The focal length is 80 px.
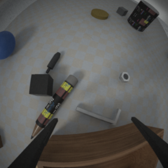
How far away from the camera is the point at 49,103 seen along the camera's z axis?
121 millimetres

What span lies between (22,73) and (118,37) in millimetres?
243

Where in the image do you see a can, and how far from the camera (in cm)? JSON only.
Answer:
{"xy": [142, 16], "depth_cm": 15.5}

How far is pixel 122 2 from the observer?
0.936ft

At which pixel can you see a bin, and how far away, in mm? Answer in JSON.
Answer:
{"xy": [98, 153], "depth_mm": 64}

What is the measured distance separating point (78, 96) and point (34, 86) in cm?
7.5

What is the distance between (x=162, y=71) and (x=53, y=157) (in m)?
0.340

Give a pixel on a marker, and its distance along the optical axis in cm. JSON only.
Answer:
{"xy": [54, 104], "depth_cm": 12.0}

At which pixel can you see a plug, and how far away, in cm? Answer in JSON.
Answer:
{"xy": [53, 61], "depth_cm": 14.2}

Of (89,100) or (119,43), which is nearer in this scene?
(89,100)

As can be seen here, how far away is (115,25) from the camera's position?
20.5cm

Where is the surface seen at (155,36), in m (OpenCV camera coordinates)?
(0.313, -0.223, 0.241)

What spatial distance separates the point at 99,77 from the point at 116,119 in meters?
0.084

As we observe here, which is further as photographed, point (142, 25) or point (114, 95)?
point (142, 25)

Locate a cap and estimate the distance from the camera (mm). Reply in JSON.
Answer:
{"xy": [99, 14], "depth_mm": 193}

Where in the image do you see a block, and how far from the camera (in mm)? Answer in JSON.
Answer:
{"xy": [41, 85], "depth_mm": 112}

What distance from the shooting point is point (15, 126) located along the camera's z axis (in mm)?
116

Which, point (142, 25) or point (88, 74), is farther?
point (142, 25)

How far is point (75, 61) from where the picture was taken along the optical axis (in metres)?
0.159

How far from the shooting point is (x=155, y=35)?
0.242 metres

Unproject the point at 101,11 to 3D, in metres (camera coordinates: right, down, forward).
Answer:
(0.049, -0.233, 0.199)

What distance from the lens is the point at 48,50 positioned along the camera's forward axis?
16.0 cm

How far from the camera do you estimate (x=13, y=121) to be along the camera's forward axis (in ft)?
0.385
